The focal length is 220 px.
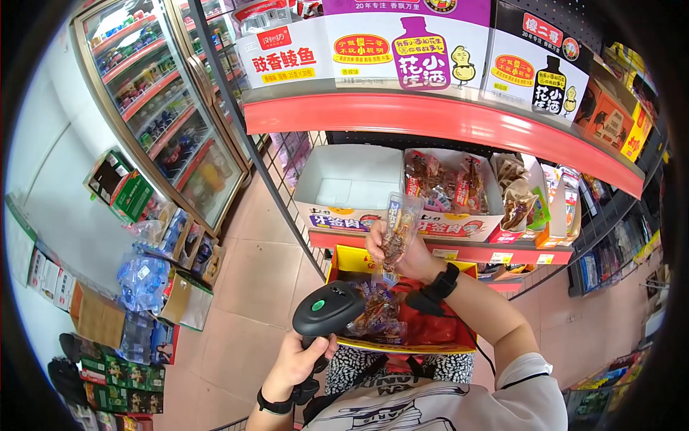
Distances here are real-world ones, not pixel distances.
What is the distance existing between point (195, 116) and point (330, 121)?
1889mm

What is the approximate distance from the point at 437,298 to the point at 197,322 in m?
1.28

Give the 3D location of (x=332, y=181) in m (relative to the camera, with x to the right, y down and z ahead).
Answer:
(-0.024, -0.085, 0.563)

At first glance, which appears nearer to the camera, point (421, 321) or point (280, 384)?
point (280, 384)

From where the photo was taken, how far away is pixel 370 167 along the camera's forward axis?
51.3 cm

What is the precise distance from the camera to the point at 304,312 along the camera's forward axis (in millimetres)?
243

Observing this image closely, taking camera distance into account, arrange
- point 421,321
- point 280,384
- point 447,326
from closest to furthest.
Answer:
point 280,384 → point 447,326 → point 421,321

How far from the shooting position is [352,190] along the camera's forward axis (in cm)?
54.0

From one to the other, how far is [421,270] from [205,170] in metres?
1.47

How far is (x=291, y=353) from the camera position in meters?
0.24

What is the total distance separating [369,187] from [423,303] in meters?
0.31

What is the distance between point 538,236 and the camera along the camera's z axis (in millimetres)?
366

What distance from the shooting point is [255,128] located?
1072 mm

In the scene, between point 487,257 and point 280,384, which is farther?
point 487,257

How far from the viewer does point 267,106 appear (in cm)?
91.7

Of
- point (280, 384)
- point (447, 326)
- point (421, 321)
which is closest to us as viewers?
point (280, 384)

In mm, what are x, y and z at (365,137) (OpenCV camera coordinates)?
(67, -219, 601)

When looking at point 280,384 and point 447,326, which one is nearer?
point 280,384

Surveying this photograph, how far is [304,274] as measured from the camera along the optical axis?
120.2 cm

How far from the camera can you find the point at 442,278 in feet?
1.01

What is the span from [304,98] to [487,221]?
2.754 ft

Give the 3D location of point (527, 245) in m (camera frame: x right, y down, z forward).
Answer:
(0.451, 0.074, 0.390)

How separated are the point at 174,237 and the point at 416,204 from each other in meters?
1.10
